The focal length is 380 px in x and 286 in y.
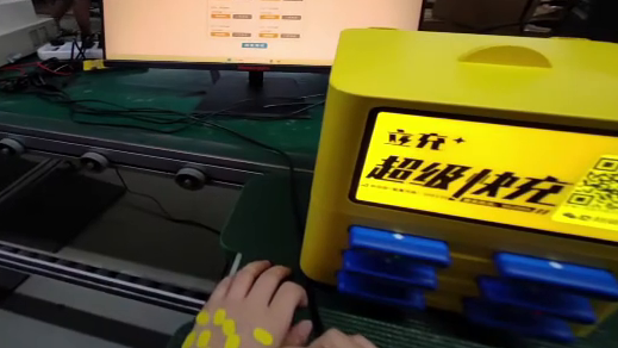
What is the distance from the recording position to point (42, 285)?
1.025 metres

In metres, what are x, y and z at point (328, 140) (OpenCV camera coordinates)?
(0.014, -0.031, 0.277)

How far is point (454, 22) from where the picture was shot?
2001 millimetres

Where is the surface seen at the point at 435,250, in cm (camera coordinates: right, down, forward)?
(8.8, 6.7, 33.4)

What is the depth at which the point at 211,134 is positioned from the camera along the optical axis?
58.8 centimetres

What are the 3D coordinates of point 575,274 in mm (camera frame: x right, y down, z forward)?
(173, 80, 329)

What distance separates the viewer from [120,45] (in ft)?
1.873

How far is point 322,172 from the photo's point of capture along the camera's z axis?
11.97 inches

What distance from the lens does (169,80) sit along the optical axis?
2.418 feet

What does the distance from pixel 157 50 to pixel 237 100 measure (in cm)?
19.0

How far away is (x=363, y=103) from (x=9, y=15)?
0.954m

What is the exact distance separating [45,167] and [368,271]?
126.5 centimetres

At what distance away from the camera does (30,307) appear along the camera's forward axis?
1073 millimetres

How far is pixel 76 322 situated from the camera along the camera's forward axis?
1.094 metres

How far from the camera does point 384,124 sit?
0.245 m

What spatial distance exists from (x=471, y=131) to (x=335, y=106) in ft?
0.261
